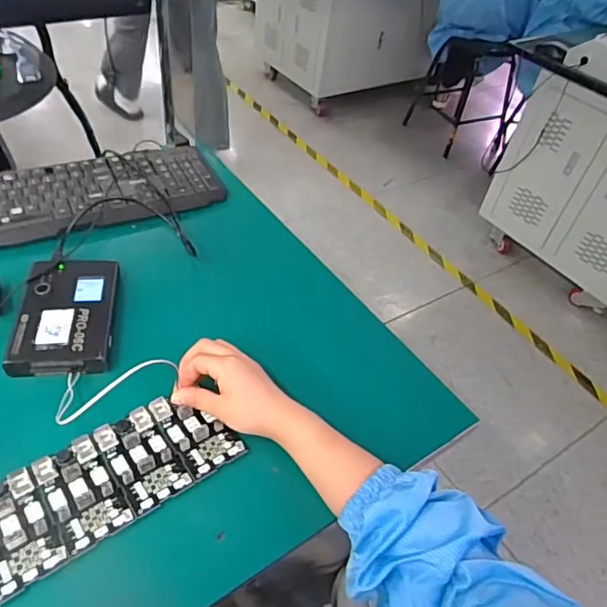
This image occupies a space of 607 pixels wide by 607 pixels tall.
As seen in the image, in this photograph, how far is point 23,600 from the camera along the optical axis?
39.4cm

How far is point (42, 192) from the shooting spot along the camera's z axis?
70.5 centimetres

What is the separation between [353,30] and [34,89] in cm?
207.9

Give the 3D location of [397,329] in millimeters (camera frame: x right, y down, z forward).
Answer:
(299, 85, 1694)

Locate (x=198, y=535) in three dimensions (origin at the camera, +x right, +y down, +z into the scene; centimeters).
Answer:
(-9.0, 19.7, 44.2)

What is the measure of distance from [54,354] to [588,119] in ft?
5.182

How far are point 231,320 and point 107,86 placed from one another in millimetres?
1989

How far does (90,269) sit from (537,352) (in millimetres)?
1439

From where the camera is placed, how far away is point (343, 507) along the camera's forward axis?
0.444 metres

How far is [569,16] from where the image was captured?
1903 millimetres

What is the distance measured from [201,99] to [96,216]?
50.26 inches

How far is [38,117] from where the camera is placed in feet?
7.831

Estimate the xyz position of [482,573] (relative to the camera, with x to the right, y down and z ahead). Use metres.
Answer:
(0.125, 0.189, 0.372)

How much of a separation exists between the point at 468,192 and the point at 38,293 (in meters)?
1.767

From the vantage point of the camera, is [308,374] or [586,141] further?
[586,141]

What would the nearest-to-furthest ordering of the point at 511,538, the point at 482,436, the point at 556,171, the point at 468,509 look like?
the point at 468,509, the point at 511,538, the point at 482,436, the point at 556,171

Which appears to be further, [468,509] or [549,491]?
[549,491]

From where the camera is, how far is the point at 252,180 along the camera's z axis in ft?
7.191

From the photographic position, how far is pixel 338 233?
75.60 inches

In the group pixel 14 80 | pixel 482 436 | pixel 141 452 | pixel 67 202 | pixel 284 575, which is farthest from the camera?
pixel 482 436

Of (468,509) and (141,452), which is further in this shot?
(141,452)

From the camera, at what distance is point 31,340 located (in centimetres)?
53.5

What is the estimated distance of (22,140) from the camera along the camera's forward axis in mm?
2398
